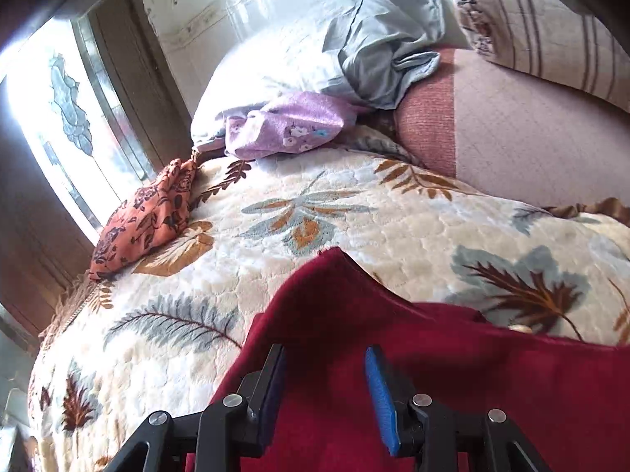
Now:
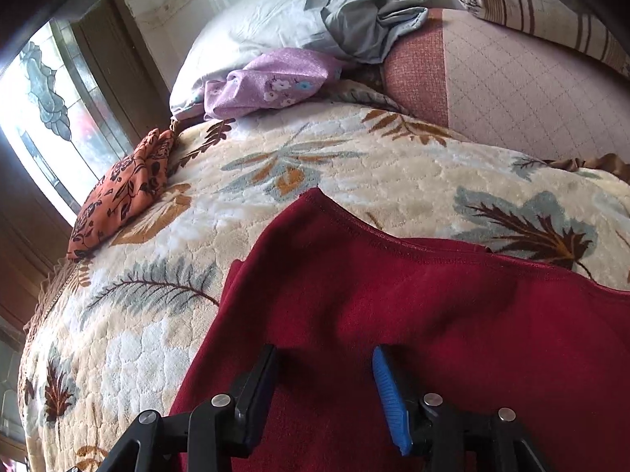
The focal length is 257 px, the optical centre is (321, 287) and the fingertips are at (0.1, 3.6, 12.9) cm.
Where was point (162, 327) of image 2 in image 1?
[188, 361]
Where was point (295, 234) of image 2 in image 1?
[311, 291]
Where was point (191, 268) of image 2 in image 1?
[215, 311]
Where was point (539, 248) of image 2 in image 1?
[527, 306]
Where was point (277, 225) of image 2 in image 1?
[295, 282]
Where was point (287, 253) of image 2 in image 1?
[303, 308]
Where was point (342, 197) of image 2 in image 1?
[353, 255]
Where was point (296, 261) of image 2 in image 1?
[311, 317]
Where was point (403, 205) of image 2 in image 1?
[405, 265]
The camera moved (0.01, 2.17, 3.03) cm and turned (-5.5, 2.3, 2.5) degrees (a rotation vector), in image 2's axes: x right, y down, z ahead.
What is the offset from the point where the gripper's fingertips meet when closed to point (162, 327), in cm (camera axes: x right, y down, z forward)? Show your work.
Same point in image 1: (188, 361)
Lens distortion: too large to triangulate
Estimated depth ≈ 17.8 cm
Right of the camera ≈ -12.9 cm
Down from the camera ≈ 3.2 cm
Offset = (right, down, depth) − fingertips = (-12.9, 3.2, 17.8) − (0.1, 3.6, 12.9) = (-13.0, -0.4, 4.9) cm
If I closed now, would that point be between the fingertips? no
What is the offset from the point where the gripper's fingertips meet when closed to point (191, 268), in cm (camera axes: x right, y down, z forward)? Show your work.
Same point in image 1: (215, 311)
Lens distortion: too large to triangulate
Estimated depth ≈ 20.5 cm
Right of the camera ≈ -11.5 cm
Down from the camera ≈ -1.7 cm
Offset = (right, down, depth) − fingertips = (-11.5, -1.7, 20.5) − (0.1, 3.6, 12.9) = (-11.6, -5.3, 7.6) cm
If I closed now, would that point be between the fingertips? no
